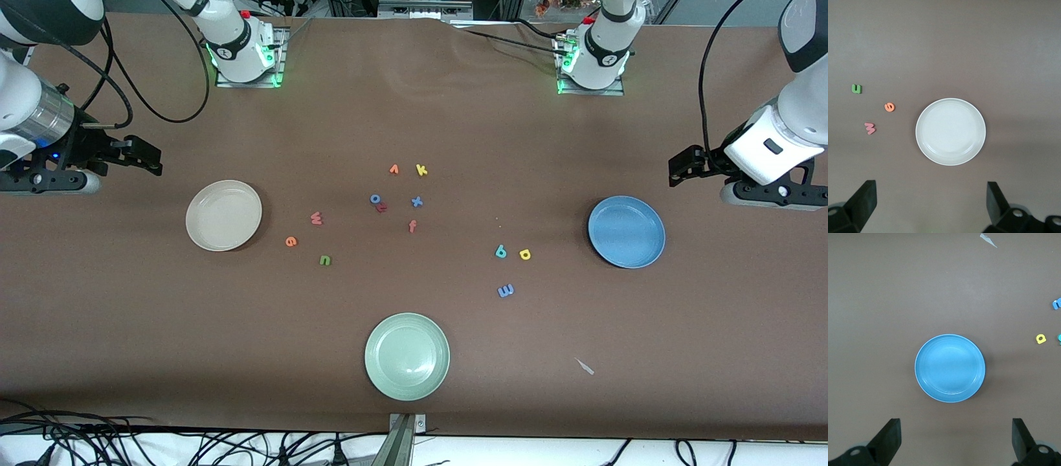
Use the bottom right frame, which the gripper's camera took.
1. Does the hand's line of travel pass the blue plate at <950, 368> at a distance of 20 mm or less?
no
2. How far does the hand need to go straight ahead to be even with the blue plate at <950, 368>? Roughly is fine.
381 mm
